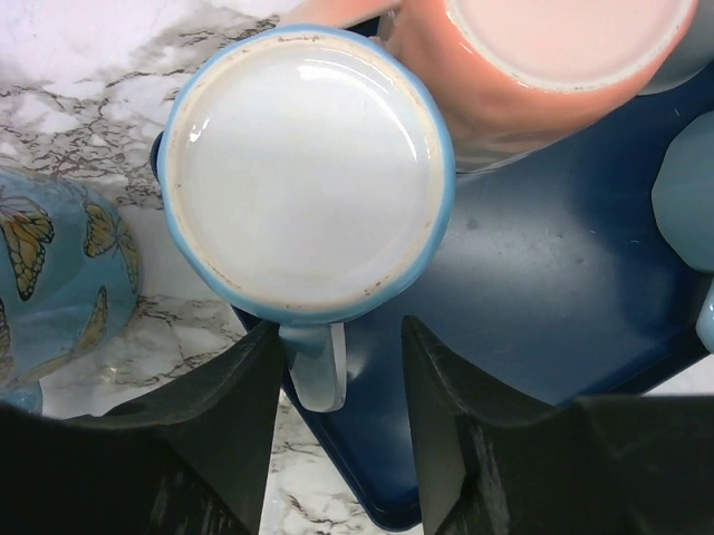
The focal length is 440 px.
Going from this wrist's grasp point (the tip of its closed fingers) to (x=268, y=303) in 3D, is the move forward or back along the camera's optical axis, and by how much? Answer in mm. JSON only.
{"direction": "back", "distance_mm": 33}

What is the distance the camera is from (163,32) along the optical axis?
0.198 meters

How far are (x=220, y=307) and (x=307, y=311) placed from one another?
10.7 cm

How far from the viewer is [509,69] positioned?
0.114m

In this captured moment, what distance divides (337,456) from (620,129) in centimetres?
20.7

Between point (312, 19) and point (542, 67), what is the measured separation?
2.85 inches

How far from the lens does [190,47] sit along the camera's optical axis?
0.653 ft

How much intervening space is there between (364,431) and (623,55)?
181 millimetres

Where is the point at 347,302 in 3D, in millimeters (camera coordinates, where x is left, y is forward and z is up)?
(3, 116, -9)

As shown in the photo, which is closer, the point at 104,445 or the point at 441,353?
the point at 104,445

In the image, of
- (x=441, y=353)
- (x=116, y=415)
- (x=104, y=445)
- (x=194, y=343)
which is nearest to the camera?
(x=104, y=445)

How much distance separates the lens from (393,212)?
115 mm

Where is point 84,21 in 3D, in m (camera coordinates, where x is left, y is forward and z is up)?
(0.126, 0.197, 0.113)

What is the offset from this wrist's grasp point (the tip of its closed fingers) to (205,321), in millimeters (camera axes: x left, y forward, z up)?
(68, 61, -5)

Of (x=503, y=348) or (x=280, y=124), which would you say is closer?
(x=280, y=124)

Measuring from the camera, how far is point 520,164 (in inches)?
8.13

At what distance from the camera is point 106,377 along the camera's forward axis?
0.693 feet

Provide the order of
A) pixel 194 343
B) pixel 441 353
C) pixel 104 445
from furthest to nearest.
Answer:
pixel 194 343 → pixel 441 353 → pixel 104 445

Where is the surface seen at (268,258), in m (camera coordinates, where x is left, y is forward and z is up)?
(0.024, 0.114, 0.003)

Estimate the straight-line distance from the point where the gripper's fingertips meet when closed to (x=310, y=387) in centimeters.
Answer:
2.4

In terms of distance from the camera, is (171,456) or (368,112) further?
(368,112)

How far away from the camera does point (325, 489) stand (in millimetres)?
218

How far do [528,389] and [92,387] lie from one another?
8.39 inches

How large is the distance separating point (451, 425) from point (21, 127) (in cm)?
23.3

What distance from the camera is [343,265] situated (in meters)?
0.115

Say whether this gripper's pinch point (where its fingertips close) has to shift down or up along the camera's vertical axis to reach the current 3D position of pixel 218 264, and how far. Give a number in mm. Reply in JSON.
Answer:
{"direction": "up", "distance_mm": 21}

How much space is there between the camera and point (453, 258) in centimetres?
20.8
